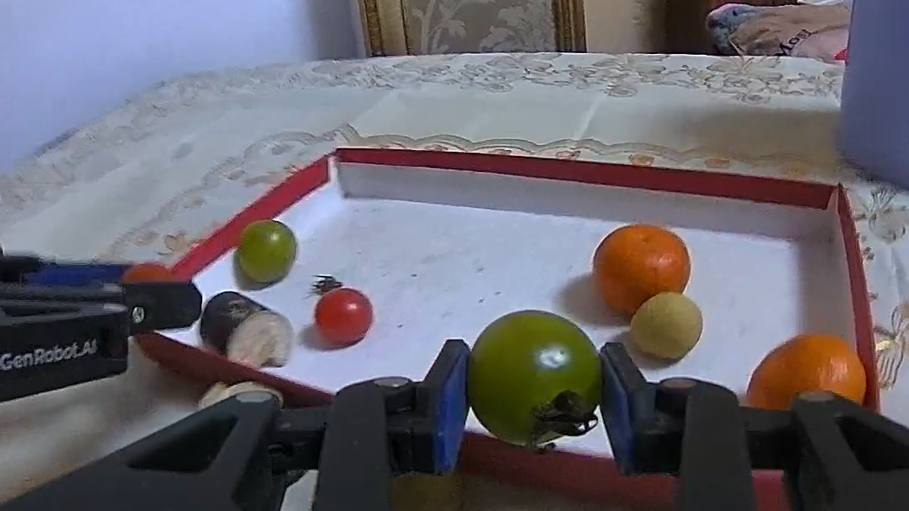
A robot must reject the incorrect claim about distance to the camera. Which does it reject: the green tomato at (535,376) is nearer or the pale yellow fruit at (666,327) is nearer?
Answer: The pale yellow fruit is nearer
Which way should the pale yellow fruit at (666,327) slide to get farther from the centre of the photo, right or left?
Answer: Right
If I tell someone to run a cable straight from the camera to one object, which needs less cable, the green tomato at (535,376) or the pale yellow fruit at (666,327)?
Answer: The green tomato
